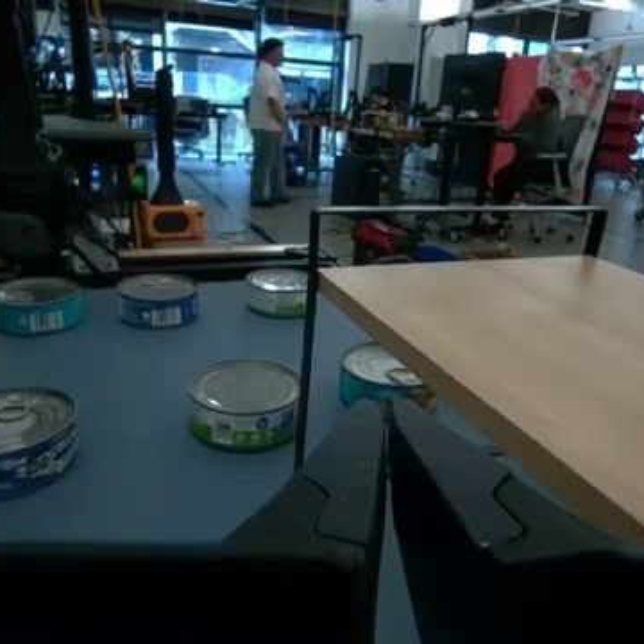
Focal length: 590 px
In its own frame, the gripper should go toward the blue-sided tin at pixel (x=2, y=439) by 20.7 centimeters to the left and 13.2 centimeters down.
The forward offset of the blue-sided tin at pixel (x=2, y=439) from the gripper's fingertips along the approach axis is 20.9 centimeters.
